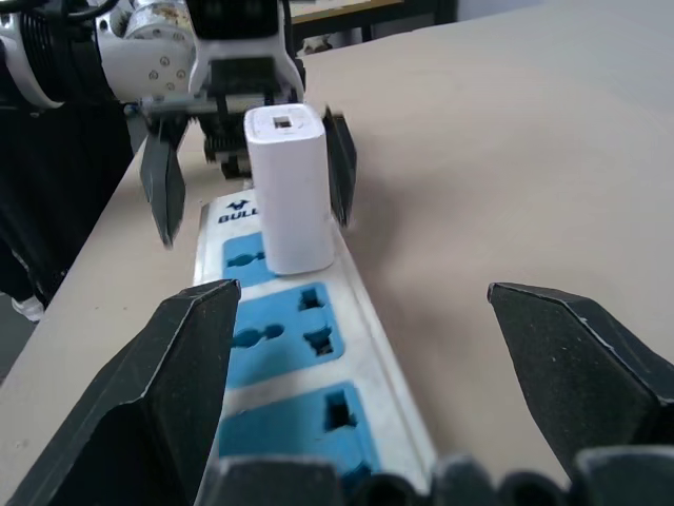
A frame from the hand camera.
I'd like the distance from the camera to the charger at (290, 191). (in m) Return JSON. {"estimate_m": 0.133}
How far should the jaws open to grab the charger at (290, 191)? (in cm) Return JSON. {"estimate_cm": 2.4}
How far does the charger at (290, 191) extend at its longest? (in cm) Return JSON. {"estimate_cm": 6.0}
